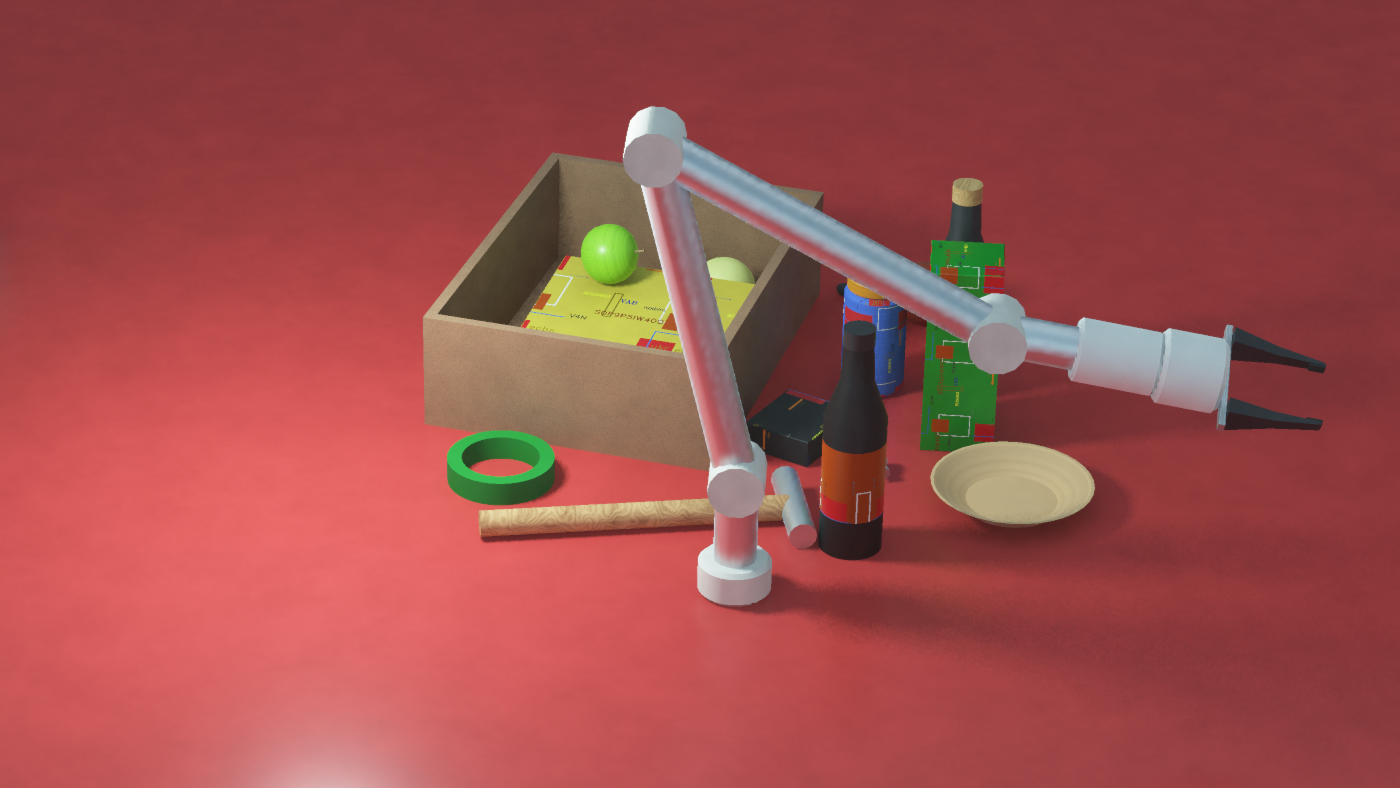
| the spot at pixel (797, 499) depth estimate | 3.58 m |
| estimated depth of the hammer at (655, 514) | 3.56 m |
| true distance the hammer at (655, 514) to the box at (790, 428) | 0.20 m |
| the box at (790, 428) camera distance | 3.70 m |
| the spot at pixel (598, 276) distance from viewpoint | 3.84 m |
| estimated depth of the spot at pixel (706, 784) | 3.21 m |
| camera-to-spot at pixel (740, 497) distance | 3.40 m |
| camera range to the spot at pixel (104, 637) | 3.39 m |
